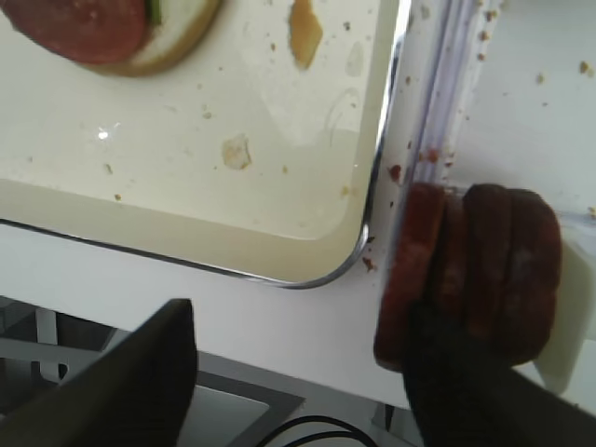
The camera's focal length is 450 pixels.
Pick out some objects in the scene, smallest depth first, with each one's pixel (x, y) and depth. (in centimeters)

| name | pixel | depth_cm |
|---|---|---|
| red sausage slice | [525, 320] | 12.1 |
| red sausage slice | [446, 283] | 12.2 |
| red sausage slice | [425, 206] | 12.6 |
| red sausage slice | [487, 208] | 12.6 |
| red sausage slice | [91, 32] | 15.6 |
| clear plastic container | [507, 93] | 15.8 |
| bread slice | [183, 22] | 16.0 |
| cream metal tray | [236, 158] | 18.7 |

